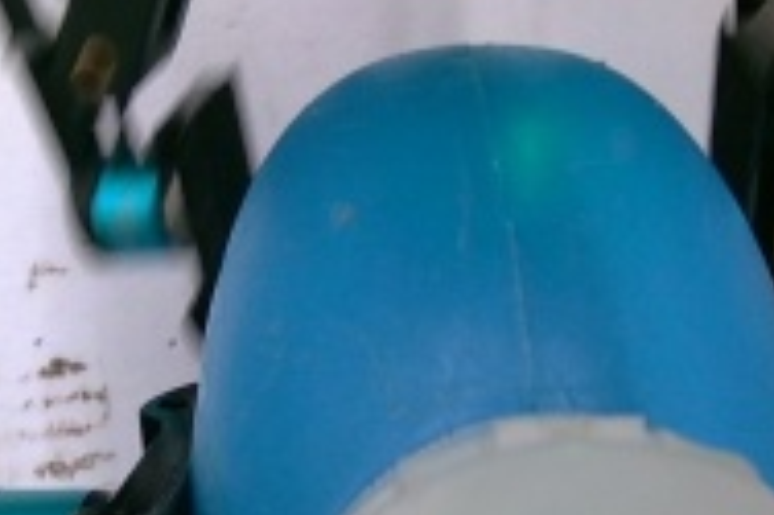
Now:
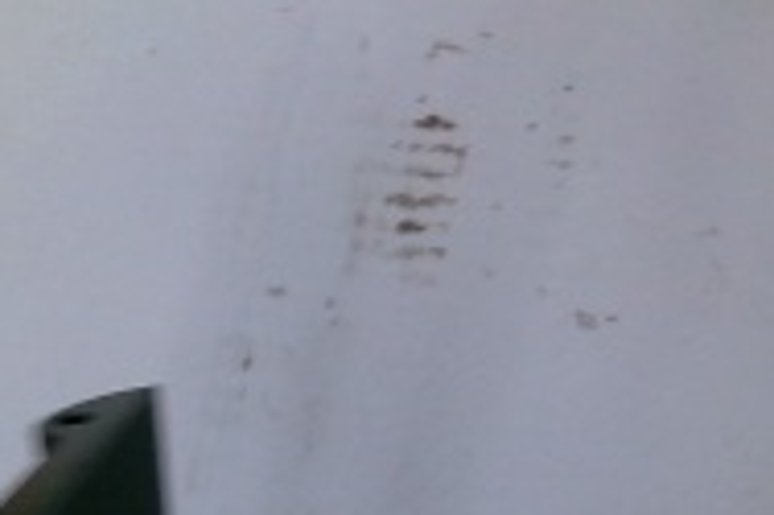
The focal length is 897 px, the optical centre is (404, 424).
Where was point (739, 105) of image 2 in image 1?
hidden
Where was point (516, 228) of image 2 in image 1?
hidden
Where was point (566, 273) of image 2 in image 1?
hidden
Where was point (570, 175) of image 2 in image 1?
hidden
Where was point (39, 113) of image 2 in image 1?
out of view
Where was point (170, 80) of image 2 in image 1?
out of view
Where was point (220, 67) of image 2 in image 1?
out of view
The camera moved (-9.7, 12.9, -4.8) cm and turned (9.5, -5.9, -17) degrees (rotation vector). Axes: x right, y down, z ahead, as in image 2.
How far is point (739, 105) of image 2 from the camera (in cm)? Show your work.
Match in image 1: hidden, so can't triangulate
Depth ≈ 35.4 cm
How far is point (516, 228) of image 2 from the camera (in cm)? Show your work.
Match in image 1: hidden, so can't triangulate
Depth ≈ 35.9 cm
